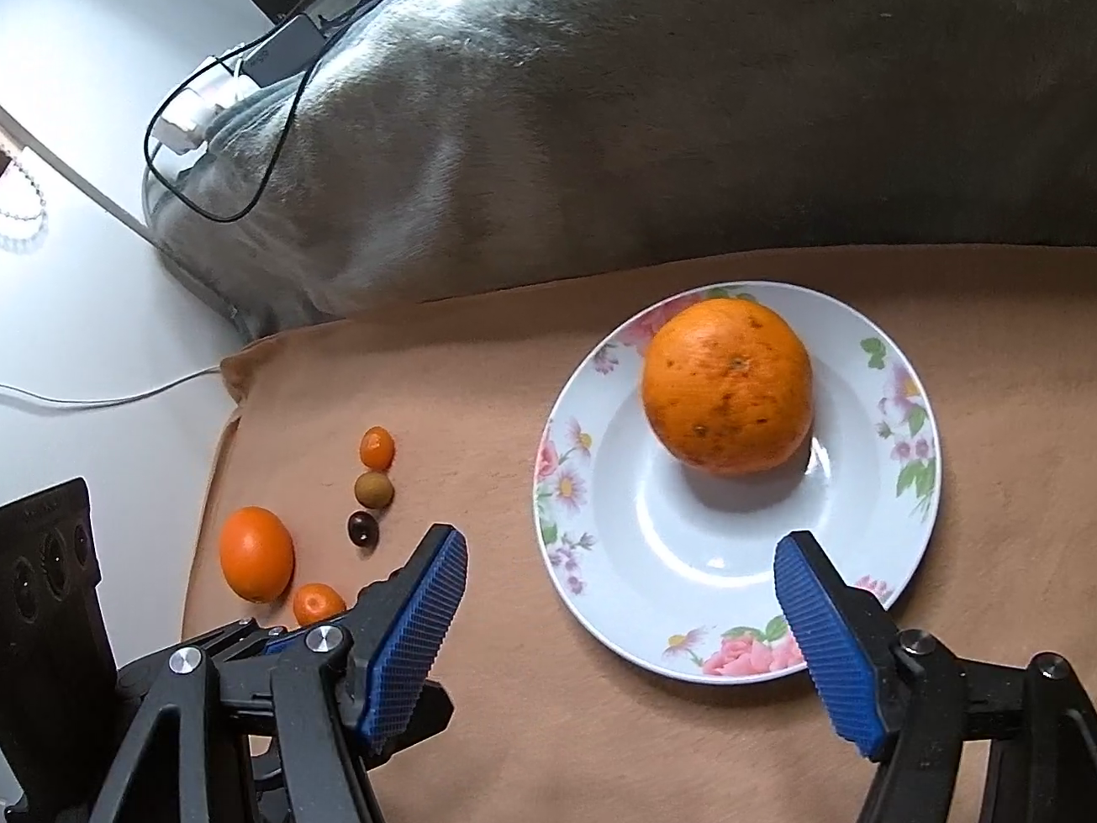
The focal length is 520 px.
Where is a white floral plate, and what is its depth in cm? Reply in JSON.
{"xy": [656, 551], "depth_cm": 22.9}
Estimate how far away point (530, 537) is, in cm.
26.6
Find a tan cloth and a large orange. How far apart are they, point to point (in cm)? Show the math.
Tan cloth: pixel (596, 809), depth ≈ 19.1 cm
Large orange: pixel (727, 377), depth ≈ 19.1 cm
Difference across the image ≈ 21.0 cm
Depth difference = 19.1 − 19.1 = 0.0 cm
Straight-line distance = √(difference across the image² + depth difference²) = √(21.0² + 0.0²) = 21.0 cm
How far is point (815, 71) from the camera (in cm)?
15.4
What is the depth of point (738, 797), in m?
0.173
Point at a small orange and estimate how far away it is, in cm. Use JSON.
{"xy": [255, 540], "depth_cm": 30.7}
